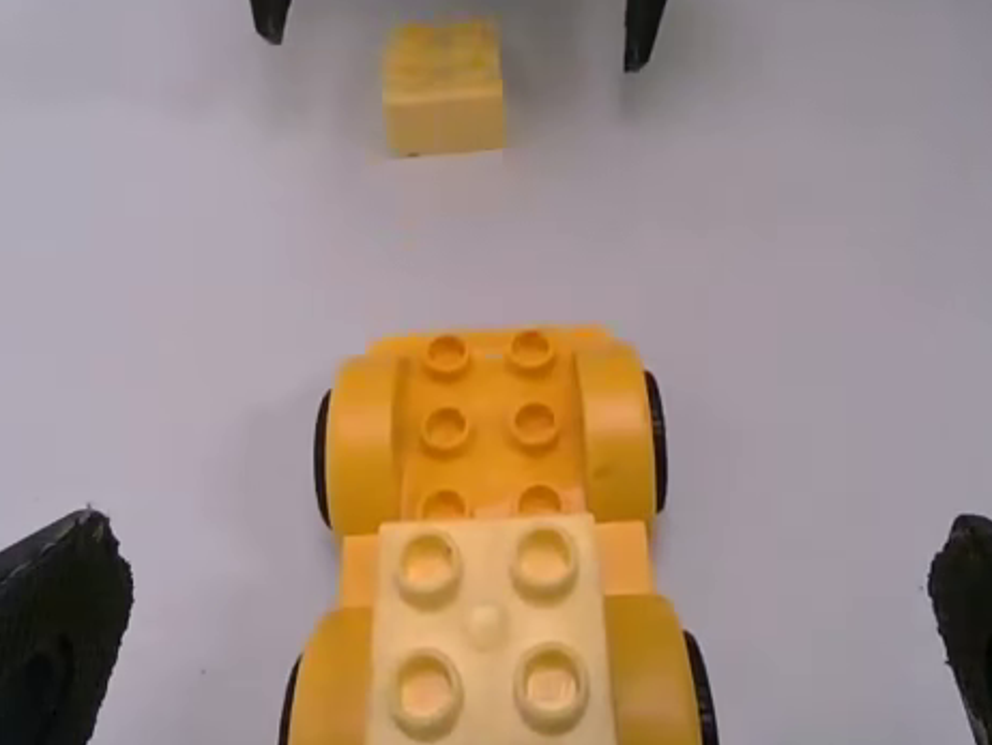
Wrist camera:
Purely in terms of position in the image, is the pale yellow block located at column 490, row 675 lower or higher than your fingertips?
lower
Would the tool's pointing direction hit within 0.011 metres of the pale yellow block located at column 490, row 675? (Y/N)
N
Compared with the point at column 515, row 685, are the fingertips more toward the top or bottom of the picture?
top
